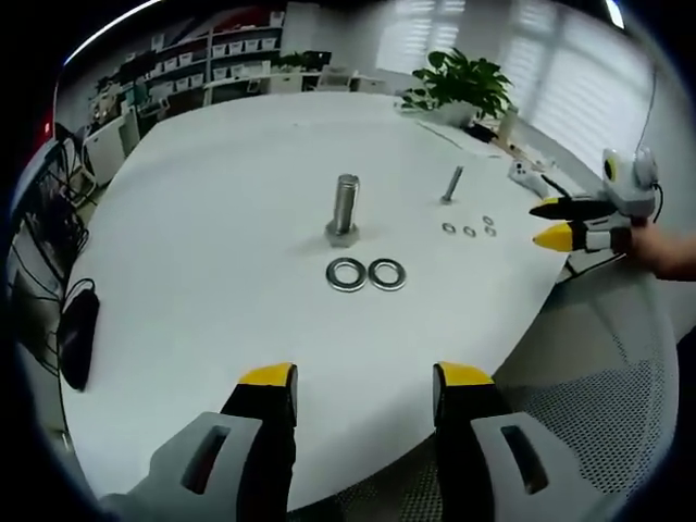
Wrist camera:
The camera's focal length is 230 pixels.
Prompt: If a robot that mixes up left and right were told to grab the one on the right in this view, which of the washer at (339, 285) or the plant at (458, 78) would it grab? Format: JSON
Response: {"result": "the washer"}

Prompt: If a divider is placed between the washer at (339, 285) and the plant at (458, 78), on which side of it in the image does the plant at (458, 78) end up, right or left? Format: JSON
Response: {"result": "right"}

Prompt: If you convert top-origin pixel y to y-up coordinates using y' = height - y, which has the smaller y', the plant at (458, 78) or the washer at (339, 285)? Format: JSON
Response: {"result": "the washer"}

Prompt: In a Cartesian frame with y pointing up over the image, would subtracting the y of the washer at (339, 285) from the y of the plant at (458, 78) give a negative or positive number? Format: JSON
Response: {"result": "positive"}

